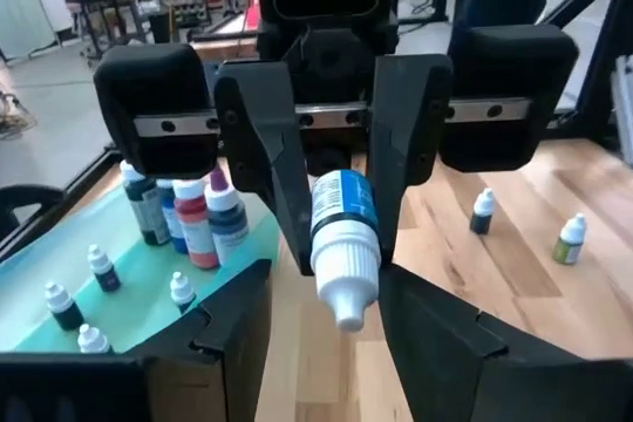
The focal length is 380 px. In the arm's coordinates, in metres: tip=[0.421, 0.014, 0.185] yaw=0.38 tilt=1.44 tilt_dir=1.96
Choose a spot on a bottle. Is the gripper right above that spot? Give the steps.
Bottle: at (346, 253)
Spot straight below the gripper: (333, 280)
Error right in the picture ≈ 0.004 m
Error up in the picture ≈ -0.015 m (as if seen from straight overhead; perspective puts the point's pixel above the landing spot)
Picture right, in the arm's axes = (cos(yaw), sin(yaw)) = (cos(0.38), sin(0.38)) = (0.929, 0.371)
Picture up, in the arm's axes = (-sin(yaw), cos(yaw)) = (-0.371, 0.929)
Move = error right * picture right + error up * picture up = 0.004 * (0.929, 0.371) + (-0.015) * (-0.371, 0.929) = (0.009, -0.012) m
Target = tip + move = (0.421, 0.014) + (0.009, -0.012) = (0.430, 0.002) m
Distance to move = sqrt(0.009^2 + (-0.012)^2) = 0.015 m
Lined up (within 0.02 m)? 0.015 < 0.02, so yes
